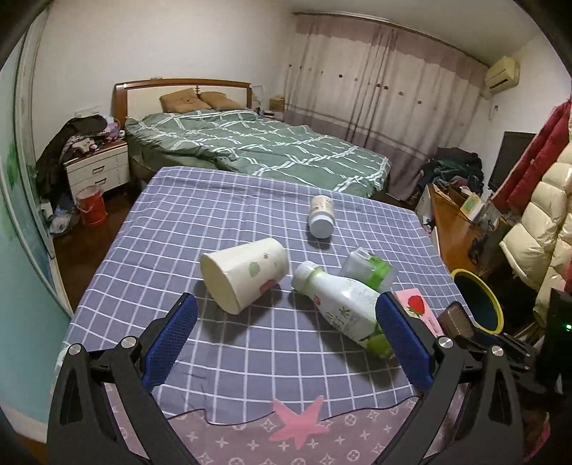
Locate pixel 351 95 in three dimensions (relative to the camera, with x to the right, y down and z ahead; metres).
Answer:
(0.962, -1.970, 2.528)

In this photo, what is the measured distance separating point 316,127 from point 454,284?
3.159m

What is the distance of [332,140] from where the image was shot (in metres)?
2.065

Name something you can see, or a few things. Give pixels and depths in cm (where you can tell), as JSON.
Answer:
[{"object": "nightstand", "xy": [97, 168]}, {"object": "clear green-labelled cup", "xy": [368, 267]}, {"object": "red bucket", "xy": [91, 209]}, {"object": "small white jar", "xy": [321, 216], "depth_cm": 35.7}, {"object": "green-quilted bed", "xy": [257, 150], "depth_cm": 126.1}, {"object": "white-green bottle", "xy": [343, 308], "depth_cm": 21.3}]

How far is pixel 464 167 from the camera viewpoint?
5.471 feet

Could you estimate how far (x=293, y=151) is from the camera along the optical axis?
1.392 m

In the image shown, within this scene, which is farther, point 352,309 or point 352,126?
point 352,126

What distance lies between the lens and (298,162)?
1.220 m

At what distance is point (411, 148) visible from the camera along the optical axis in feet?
7.955

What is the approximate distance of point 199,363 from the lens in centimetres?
17.4

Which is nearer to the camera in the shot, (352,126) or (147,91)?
(147,91)

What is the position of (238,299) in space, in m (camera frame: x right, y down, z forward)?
(-0.042, 0.060, 0.201)

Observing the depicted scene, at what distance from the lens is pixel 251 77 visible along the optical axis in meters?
2.532

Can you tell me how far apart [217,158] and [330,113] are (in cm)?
243.9

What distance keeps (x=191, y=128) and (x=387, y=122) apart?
8.012 feet

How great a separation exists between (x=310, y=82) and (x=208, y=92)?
1.576 metres

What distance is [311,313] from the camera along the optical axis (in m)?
0.251

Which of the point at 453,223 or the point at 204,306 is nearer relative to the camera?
the point at 204,306
